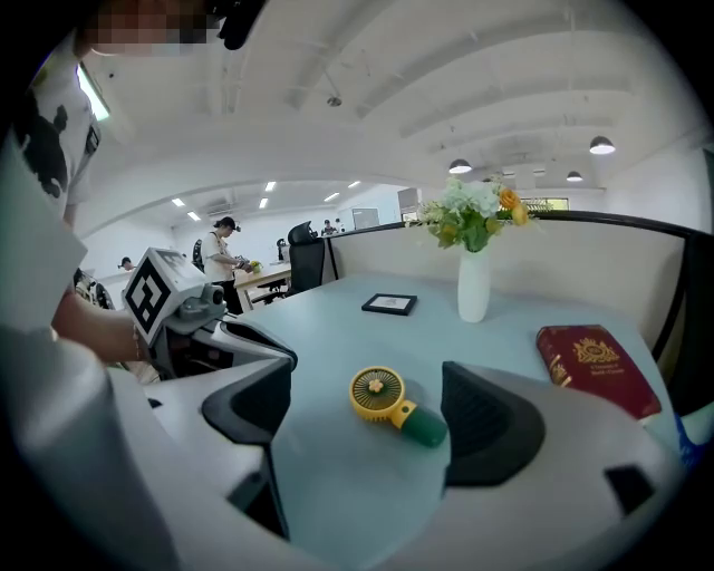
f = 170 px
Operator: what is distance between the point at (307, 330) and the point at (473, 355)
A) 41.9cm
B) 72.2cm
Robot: A
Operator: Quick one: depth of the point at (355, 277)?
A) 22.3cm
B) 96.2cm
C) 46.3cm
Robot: B
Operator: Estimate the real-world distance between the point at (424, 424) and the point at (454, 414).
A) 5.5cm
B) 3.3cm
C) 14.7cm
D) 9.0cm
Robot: C
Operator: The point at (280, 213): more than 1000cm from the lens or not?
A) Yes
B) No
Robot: B
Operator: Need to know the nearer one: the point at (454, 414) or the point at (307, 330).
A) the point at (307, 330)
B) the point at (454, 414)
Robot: B
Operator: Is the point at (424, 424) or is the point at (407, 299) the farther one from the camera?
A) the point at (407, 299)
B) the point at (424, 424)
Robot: A
